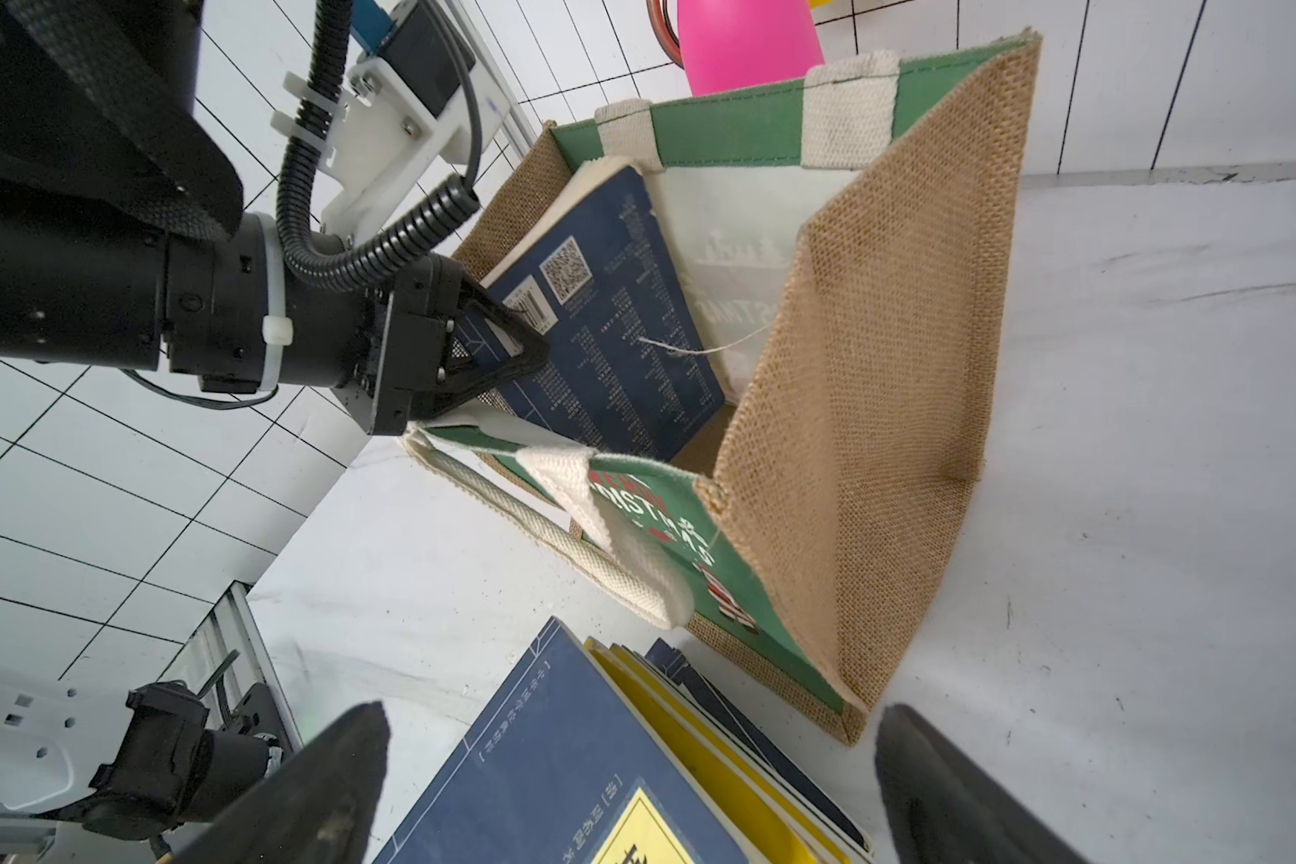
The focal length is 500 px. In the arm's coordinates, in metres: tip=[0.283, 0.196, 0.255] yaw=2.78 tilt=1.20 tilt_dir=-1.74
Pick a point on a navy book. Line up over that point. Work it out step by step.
Navy book: at (617, 333)
Spot straight below the gripper: (780, 811)
Error right in the picture ≈ -0.049 m
Error up in the picture ≈ 0.226 m
Picture right, in the arm's axes = (cos(yaw), sin(yaw)) = (cos(2.78), sin(2.78)) = (-0.935, 0.354)
Picture up, in the arm's axes = (-sin(yaw), cos(yaw)) = (-0.354, -0.935)
Move = error right × picture right + error up × picture up = -0.049 × (-0.935, 0.354) + 0.226 × (-0.354, -0.935) = (-0.034, -0.229) m
Target = tip + move = (0.283, 0.196) + (-0.034, -0.229) = (0.249, -0.033) m
Distance to move = √((-0.034)² + (-0.229)²) = 0.232 m
Already lined up (within 0.02 m)? 0.232 ≥ 0.02, so no
